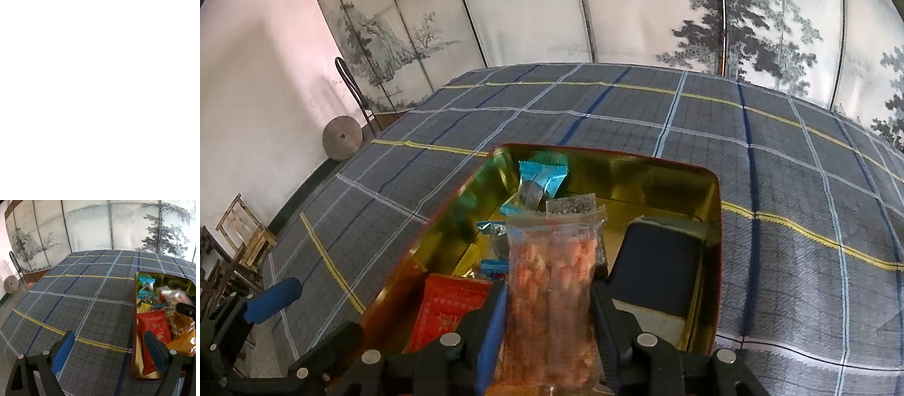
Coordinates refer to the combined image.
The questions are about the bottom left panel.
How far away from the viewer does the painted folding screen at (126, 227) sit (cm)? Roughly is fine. 78 cm, roughly.
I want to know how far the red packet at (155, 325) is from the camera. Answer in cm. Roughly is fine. About 14 cm.
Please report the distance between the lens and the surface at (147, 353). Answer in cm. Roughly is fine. Its depth is about 12 cm.
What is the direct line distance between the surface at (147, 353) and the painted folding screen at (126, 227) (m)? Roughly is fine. Around 1.04 m, point to point.
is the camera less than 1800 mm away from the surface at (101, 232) yep
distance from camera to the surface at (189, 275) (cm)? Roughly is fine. Roughly 28 cm.
